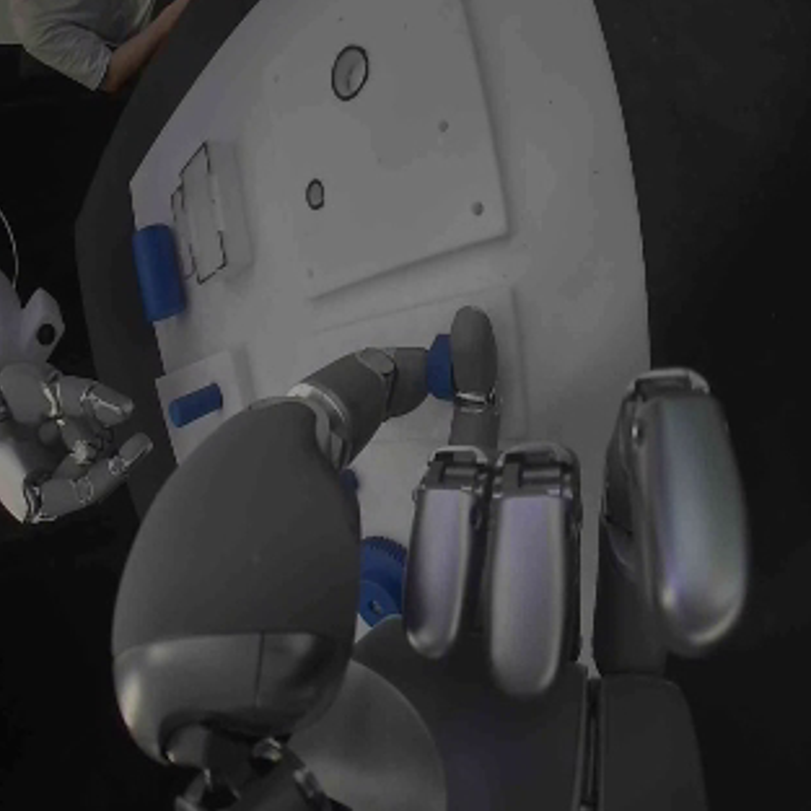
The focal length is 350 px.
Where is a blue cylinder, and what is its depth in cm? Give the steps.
Position in the image: (156, 260)
Opposite edges: (150, 225), (167, 314)
Apparent span = √((167 − 150)² + (314 − 225)²) = 91 px
Physical span ≈ 6.2 cm
Depth = focal length × physical span / apparent span = 350 × 6.2 / 91 = 23.8 cm
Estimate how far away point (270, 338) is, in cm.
21.3
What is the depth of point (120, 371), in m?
0.399
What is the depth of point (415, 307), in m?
0.153
